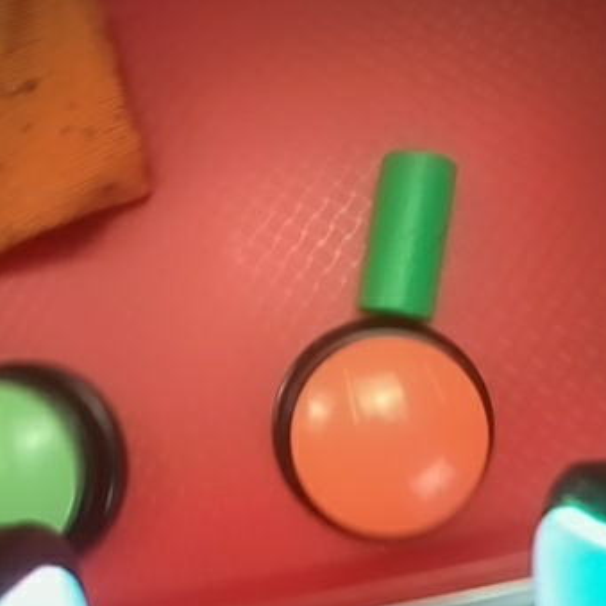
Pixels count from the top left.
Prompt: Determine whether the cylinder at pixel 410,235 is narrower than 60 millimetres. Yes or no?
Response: Yes

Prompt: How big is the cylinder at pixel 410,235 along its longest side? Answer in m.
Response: 0.063 metres

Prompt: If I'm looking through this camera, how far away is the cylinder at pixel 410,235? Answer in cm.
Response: 22.1 centimetres

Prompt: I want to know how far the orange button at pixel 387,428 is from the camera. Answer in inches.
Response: 8.4 inches

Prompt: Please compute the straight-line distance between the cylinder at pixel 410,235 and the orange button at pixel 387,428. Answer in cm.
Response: 7.2 centimetres

